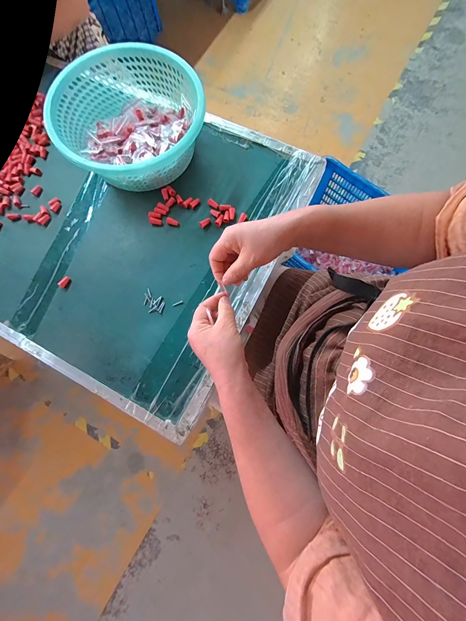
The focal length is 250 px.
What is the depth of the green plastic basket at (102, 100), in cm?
48.8
